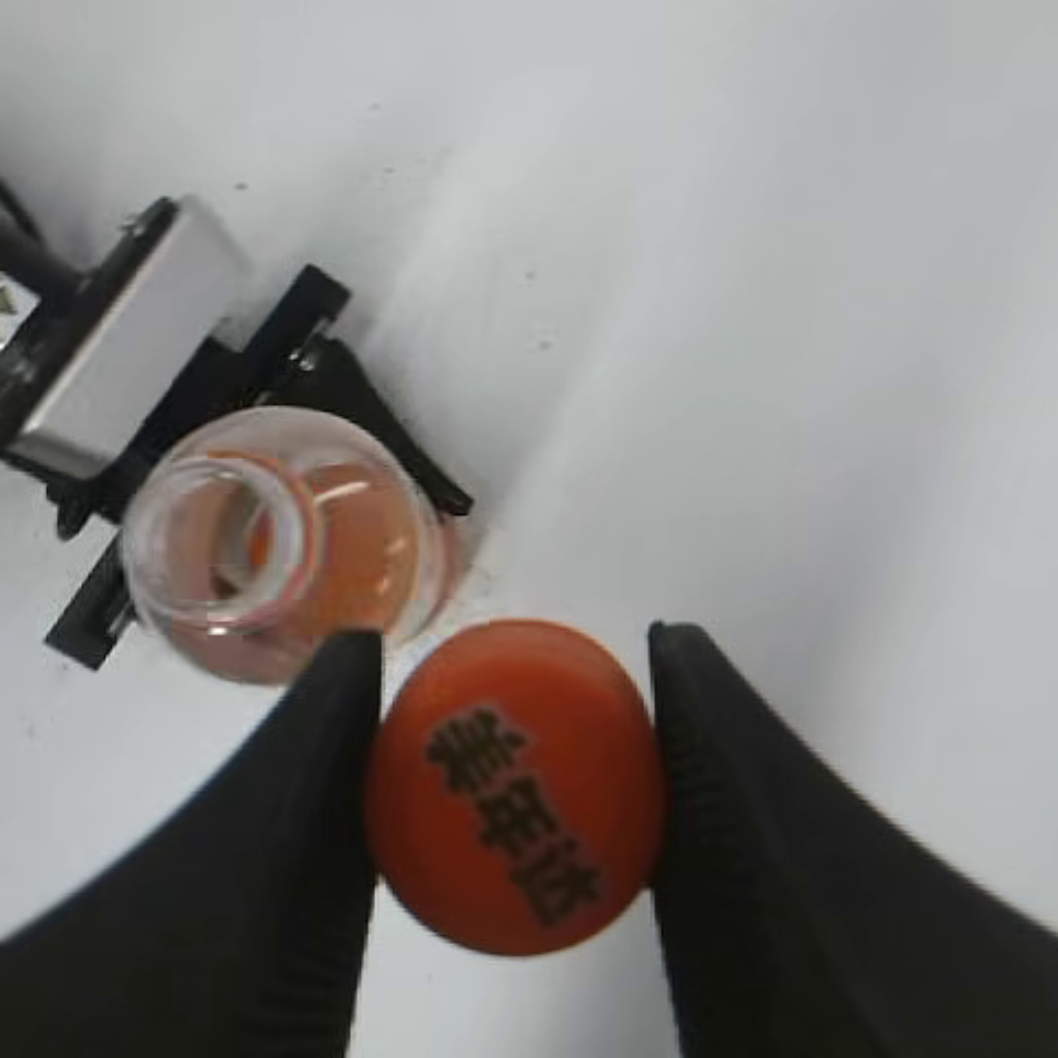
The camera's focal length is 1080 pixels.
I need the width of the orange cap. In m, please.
approx. 0.03m

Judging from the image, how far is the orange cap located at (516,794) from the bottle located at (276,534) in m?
approx. 0.09m

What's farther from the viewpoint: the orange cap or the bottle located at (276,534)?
the bottle

